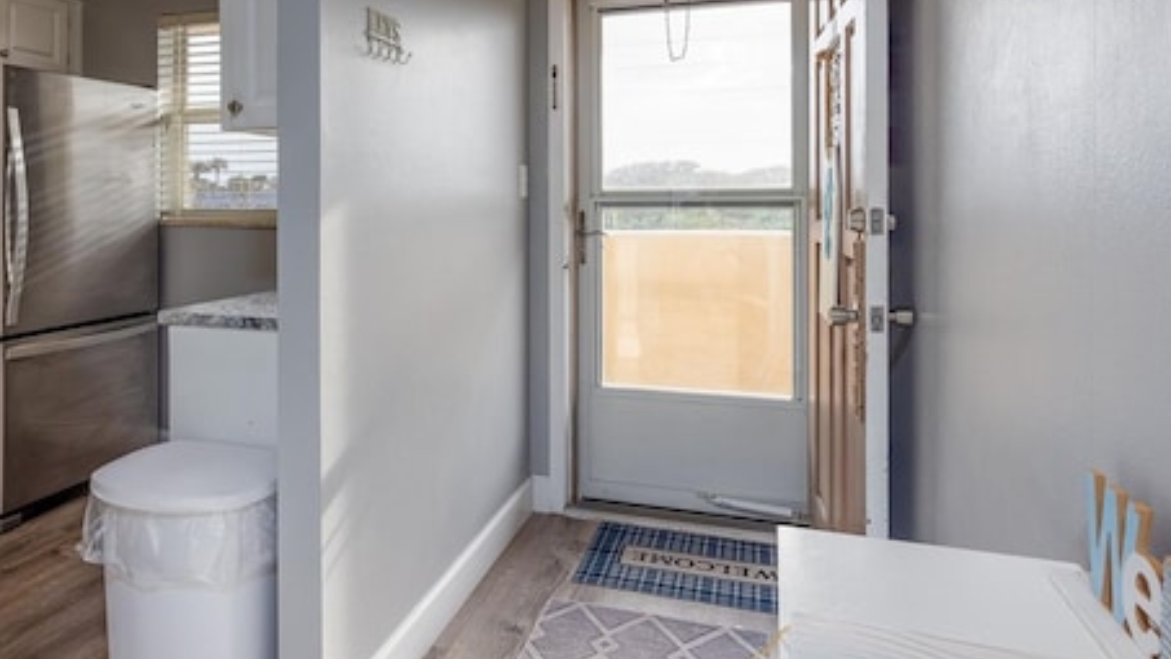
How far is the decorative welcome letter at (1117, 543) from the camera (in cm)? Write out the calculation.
Edge pixels: (1119, 484), (1119, 620)
Real size ≈ 13.3 cm
Size in pixels = 620 − 484 = 136 px
Focal length ≈ 770 px
Distance = focal length × real size ÷ size in pixels = 770 × 13.3 ÷ 136 = 75.3 cm
